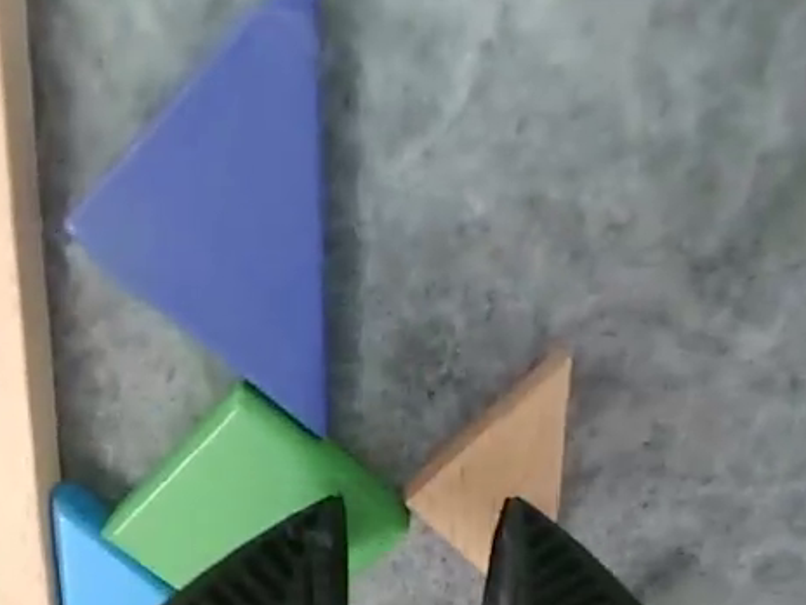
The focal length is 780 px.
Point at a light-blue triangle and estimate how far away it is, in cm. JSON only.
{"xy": [96, 572], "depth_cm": 12.8}
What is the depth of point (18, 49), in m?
0.105
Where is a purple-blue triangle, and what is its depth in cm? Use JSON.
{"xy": [231, 216], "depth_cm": 10.7}
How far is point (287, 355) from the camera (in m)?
0.114
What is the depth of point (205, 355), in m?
0.123
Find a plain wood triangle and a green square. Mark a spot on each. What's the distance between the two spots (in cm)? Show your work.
Plain wood triangle: at (499, 470), depth ≈ 12.1 cm
Green square: at (245, 480), depth ≈ 12.1 cm
Gap in the image plane ≈ 3.9 cm
Depth gap = 12.1 - 12.1 = 0.0 cm
Total distance = sqrt(gap in the image plane^2 + depth gap^2) = sqrt(3.9^2 + 0.0^2) = 3.9 cm
